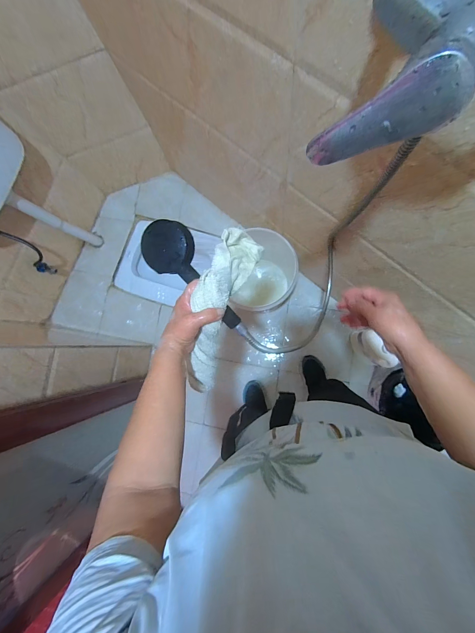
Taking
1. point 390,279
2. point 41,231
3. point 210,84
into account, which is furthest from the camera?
point 41,231

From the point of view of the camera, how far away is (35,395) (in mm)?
688

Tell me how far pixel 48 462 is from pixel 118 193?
46.69 inches

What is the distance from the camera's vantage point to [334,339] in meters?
1.153

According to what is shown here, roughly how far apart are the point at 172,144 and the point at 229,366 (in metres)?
0.948

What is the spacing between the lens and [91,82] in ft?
2.831

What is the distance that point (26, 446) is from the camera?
2.012 feet

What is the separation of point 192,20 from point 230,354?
102.1cm

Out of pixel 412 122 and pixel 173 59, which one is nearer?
pixel 412 122

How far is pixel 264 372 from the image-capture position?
1.218 m

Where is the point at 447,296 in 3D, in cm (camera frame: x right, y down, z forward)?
(45.3, -4.2, 59.3)

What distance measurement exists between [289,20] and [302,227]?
53.7cm

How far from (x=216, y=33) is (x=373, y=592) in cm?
69.2

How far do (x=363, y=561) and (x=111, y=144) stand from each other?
139.7 centimetres

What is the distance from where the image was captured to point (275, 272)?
1.243m

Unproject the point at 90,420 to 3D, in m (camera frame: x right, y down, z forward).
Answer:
(-0.434, 0.310, 0.815)

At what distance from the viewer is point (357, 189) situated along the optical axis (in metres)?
0.520

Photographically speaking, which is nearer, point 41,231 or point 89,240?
point 41,231

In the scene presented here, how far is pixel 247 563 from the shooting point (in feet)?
0.562

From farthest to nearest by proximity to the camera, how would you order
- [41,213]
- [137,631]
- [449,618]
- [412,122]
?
[41,213]
[412,122]
[137,631]
[449,618]

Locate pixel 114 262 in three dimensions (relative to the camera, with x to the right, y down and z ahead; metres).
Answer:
(-0.641, -0.280, 1.430)

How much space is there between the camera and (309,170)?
23.04 inches

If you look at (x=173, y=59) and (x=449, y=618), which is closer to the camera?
(x=449, y=618)
